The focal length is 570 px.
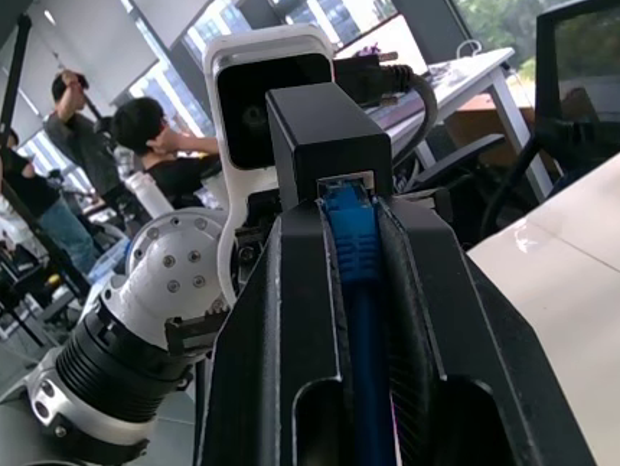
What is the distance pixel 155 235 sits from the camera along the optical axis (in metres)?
0.262

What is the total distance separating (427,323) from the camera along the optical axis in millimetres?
66

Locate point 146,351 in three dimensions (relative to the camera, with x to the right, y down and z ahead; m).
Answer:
(-0.074, 0.054, 0.261)

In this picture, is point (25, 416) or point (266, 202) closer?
point (266, 202)

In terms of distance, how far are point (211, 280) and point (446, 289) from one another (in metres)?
0.197

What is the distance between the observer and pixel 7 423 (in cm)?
26.8

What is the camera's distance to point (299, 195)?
4.32 inches

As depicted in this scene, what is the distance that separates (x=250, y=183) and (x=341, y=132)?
92 millimetres

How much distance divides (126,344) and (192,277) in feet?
0.144

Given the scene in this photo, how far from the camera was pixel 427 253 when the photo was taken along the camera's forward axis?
75mm

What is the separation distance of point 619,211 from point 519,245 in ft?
0.352

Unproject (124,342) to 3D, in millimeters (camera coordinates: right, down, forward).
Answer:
(-84, 50, 260)

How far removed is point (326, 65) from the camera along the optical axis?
18.6 cm

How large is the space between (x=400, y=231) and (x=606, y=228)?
1.828 ft

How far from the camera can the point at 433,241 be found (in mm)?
78

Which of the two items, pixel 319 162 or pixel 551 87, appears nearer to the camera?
pixel 319 162

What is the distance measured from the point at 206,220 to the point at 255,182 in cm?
7.5

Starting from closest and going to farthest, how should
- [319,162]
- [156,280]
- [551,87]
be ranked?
[319,162]
[156,280]
[551,87]

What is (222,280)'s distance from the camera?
0.698 feet

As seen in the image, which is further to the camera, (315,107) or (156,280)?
(156,280)

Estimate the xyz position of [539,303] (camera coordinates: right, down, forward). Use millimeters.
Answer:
(214, 65, 537)

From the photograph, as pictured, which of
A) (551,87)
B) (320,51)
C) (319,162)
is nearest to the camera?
(319,162)

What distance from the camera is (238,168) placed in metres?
0.193
